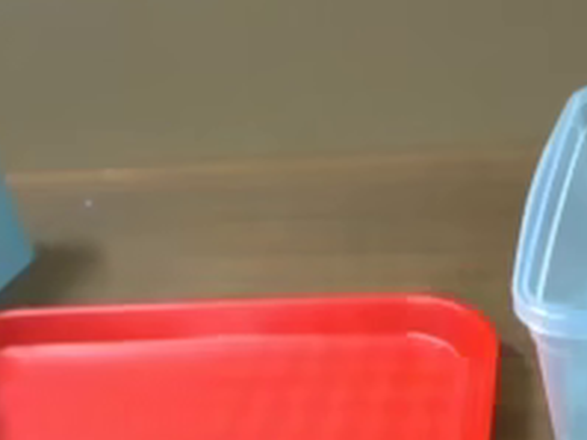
### For this image, determine the depth of pixel <420, 146>. Tell me briefly.
About 64.6cm from the camera.

### For this photo, is pixel <137, 187> or pixel <237, 435> closer to the camera? Answer in a sentence.
The nearer one is pixel <237, 435>.

### Which is closer to where the photo was taken from, pixel <19, 326> or pixel <95, 222>? Tell me briefly.
Closer: pixel <19, 326>

